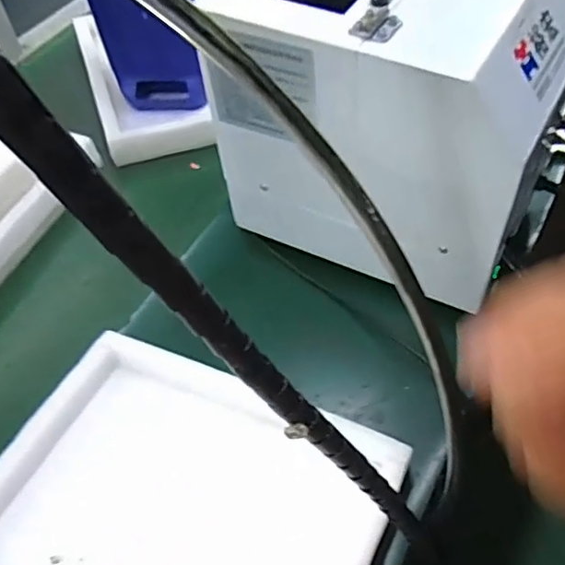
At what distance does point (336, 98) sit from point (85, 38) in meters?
0.697

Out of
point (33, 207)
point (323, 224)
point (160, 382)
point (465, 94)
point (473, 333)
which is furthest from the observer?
point (33, 207)

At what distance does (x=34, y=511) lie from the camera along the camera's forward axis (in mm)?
523

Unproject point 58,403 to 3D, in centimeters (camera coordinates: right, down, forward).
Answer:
(-22.3, 12.4, 58.7)

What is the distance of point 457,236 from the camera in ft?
1.923

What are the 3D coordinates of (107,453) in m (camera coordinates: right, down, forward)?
(-0.172, 0.172, 0.566)

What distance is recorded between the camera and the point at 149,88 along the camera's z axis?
96.7 cm

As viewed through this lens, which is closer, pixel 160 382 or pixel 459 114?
pixel 459 114

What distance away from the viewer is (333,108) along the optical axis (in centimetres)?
55.8

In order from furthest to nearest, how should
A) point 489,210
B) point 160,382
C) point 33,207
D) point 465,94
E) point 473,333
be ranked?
point 33,207, point 160,382, point 489,210, point 465,94, point 473,333

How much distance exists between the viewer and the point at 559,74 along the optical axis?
56.2cm

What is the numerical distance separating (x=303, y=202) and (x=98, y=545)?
41.7 cm

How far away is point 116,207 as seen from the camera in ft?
0.765

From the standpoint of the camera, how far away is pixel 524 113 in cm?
51.6

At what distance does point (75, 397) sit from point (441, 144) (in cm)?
43.5

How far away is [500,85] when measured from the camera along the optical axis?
50.5 centimetres

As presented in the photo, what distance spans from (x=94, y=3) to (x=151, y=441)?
0.639 m

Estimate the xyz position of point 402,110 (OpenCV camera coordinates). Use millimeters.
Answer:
(109, -149, 526)

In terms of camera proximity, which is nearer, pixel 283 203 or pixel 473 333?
pixel 473 333

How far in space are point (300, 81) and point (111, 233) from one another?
0.373 meters

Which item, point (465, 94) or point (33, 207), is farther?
point (33, 207)

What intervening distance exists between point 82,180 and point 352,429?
1.245 ft

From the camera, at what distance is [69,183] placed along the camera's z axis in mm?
220
